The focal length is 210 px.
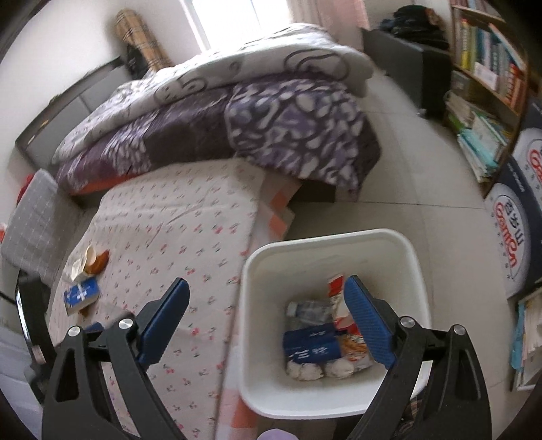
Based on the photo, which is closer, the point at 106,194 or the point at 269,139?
the point at 269,139

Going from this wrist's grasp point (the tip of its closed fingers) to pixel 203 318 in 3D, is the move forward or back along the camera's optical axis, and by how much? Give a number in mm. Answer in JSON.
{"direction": "forward", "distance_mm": 113}

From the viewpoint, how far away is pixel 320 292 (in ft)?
1.276

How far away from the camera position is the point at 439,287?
1.261ft

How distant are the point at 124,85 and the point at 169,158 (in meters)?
1.849

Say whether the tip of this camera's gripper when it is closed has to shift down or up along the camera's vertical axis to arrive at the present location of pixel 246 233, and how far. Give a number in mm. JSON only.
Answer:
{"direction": "up", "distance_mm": 24}

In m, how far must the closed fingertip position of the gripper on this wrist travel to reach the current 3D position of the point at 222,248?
0.175

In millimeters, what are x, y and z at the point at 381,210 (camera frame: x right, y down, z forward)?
(341, -42, 555)

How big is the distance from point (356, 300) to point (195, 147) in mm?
470

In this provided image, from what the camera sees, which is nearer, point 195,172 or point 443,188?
point 195,172

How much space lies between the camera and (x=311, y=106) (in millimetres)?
340

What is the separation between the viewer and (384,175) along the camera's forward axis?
0.621 meters

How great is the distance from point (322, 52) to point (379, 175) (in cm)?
44.6

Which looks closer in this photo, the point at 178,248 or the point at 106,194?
the point at 178,248

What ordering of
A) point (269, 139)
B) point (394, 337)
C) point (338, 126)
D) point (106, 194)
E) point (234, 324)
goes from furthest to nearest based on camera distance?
1. point (106, 194)
2. point (269, 139)
3. point (338, 126)
4. point (234, 324)
5. point (394, 337)

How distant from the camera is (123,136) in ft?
1.802

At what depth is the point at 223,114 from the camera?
39.0 cm

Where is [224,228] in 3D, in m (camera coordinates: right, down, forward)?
(-0.064, 0.007, 0.311)

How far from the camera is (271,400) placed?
7.36 inches

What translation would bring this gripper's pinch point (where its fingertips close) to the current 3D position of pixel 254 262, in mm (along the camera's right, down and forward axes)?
(-17, 14, 146)

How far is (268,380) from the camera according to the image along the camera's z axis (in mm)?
244

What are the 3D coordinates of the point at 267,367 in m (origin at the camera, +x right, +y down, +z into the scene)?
(0.002, 0.219, 0.267)

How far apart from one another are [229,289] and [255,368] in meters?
0.110

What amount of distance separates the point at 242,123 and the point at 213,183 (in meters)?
0.139

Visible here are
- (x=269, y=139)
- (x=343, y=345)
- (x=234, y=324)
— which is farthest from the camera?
(x=269, y=139)

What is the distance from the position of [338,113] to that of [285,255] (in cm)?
28.8

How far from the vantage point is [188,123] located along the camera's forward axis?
1.368 feet
